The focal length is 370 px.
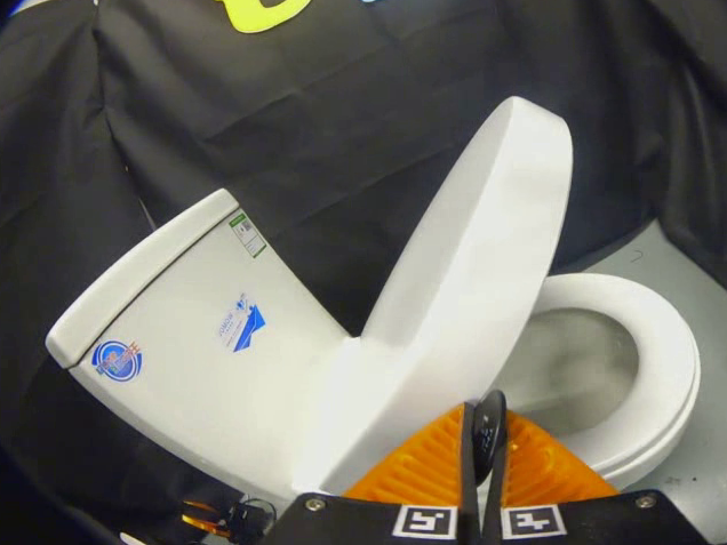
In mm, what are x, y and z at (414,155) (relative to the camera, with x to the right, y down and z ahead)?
(123, -356, 955)

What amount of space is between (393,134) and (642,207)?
0.82 metres

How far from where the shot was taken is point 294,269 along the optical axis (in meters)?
1.14

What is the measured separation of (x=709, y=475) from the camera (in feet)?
1.10

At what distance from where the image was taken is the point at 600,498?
0.06m

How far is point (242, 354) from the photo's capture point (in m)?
0.40

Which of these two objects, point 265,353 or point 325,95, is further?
point 325,95

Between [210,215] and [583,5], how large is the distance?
1.13m

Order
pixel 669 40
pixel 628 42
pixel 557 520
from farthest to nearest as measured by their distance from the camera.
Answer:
1. pixel 628 42
2. pixel 669 40
3. pixel 557 520

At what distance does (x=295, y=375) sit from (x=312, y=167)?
0.74 metres

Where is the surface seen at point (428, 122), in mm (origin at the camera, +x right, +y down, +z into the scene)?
(149, -453, 911)

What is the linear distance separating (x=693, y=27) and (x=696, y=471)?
1164mm

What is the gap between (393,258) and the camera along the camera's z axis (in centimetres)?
109.8

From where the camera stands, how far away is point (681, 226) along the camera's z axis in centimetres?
79.0

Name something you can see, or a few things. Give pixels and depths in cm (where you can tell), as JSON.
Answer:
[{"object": "bowl", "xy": [573, 373]}, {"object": "white toilet lid", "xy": [478, 249]}, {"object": "seat ring", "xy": [665, 363]}, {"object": "white tank", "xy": [201, 328], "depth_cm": 36.8}]

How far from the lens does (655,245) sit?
863 mm

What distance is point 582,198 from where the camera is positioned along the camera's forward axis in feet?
3.04

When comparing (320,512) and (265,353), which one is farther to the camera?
(265,353)
